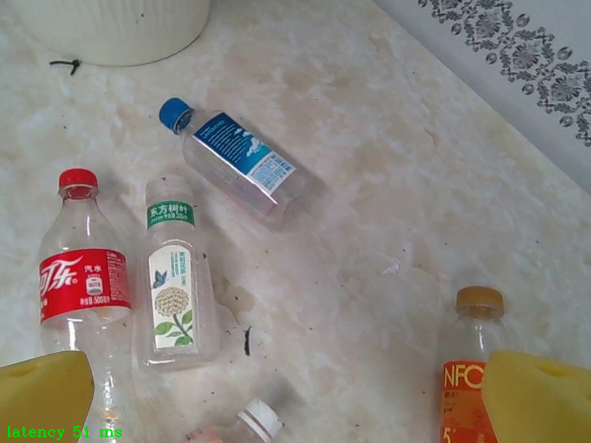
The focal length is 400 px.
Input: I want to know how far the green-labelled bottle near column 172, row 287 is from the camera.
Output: 11.6 inches
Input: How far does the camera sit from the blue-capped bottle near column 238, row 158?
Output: 14.0 inches
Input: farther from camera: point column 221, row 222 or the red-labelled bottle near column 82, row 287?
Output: point column 221, row 222
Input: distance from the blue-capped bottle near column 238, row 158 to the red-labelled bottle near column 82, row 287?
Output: 6.4 inches
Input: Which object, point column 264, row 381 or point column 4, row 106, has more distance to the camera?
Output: point column 4, row 106
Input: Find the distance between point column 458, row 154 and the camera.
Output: 19.1 inches
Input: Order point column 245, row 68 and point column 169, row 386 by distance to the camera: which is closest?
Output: point column 169, row 386
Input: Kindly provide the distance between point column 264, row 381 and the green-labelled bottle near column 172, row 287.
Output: 4.5 inches
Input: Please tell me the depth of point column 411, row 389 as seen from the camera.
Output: 14.1 inches
